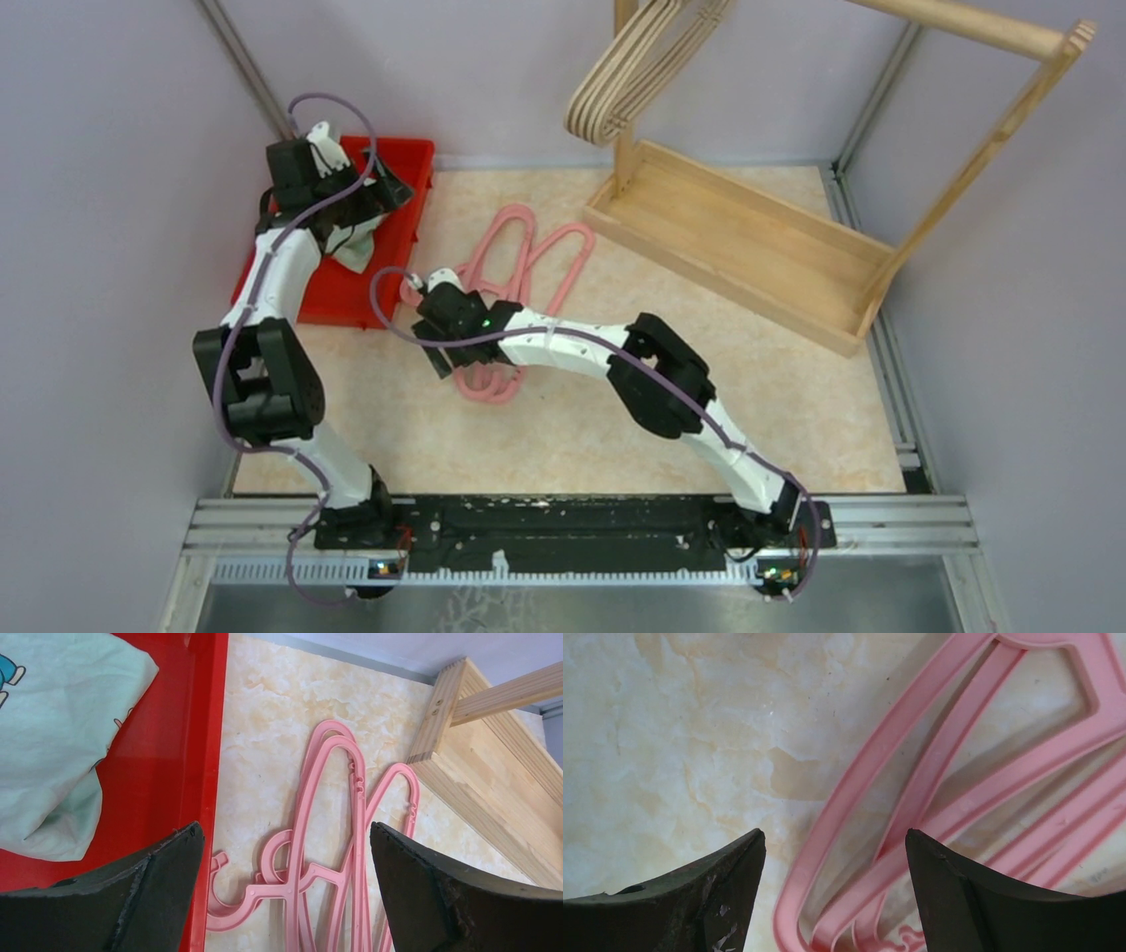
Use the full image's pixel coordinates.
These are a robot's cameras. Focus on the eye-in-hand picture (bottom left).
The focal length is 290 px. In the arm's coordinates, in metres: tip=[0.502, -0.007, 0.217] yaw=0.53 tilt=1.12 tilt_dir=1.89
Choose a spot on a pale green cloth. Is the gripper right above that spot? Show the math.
Pale green cloth: pixel (52, 753)
Where the gripper would land: (216, 842)
Error right in the picture ~ -0.150 m
Error up in the picture ~ 0.069 m
Picture right, in the arm's axes = (cos(yaw), sin(yaw)) = (cos(0.53), sin(0.53)) = (0.863, 0.506)
Picture up, in the arm's axes = (-sin(yaw), cos(yaw)) = (-0.506, 0.863)
Move = error right * picture right + error up * picture up = -0.150 * (0.863, 0.506) + 0.069 * (-0.506, 0.863) = (-0.164, -0.016) m
Goal = tip + move = (0.502, -0.007) + (-0.164, -0.016) = (0.338, -0.023) m
Length of the move = sqrt((-0.164)**2 + (-0.016)**2) = 0.165 m
Lined up (within 0.02 m)? 0.165 >= 0.02, so no
